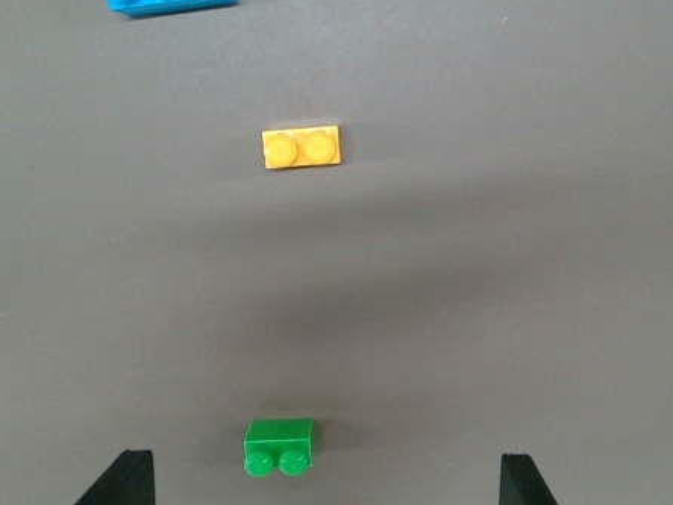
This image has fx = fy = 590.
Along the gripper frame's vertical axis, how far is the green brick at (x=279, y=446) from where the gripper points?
16.1 centimeters down
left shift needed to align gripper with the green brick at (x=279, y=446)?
Yes
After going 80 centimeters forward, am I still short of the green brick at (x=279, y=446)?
No
